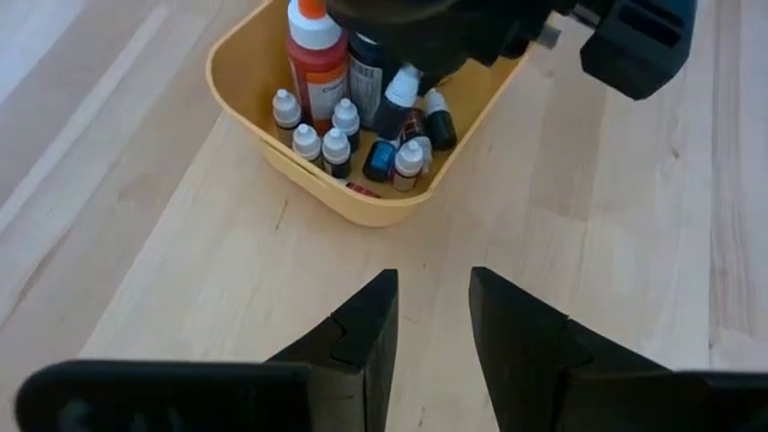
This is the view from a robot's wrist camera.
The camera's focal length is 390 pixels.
The separation between the fingertips and the bottle at 396,106 measures 143 mm.
